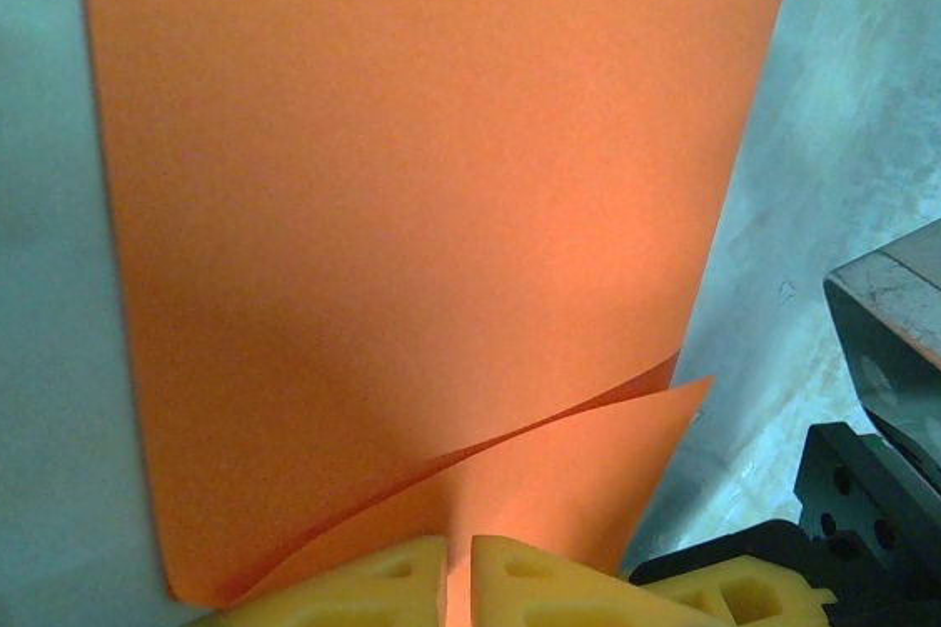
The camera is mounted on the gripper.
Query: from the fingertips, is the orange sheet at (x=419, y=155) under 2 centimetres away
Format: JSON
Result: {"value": false}
